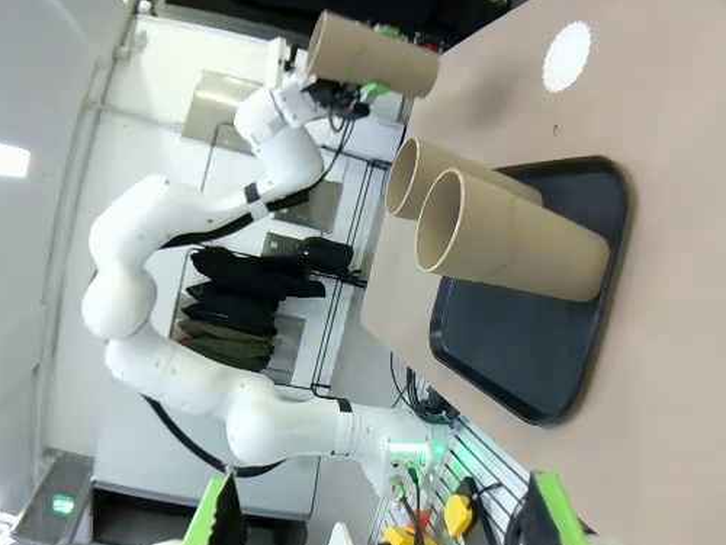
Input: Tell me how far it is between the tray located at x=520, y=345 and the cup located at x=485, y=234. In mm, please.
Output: 204
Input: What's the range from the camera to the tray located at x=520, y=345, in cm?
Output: 55.1
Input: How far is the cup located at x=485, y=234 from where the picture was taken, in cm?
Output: 38.3
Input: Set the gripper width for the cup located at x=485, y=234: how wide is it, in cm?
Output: 7.6
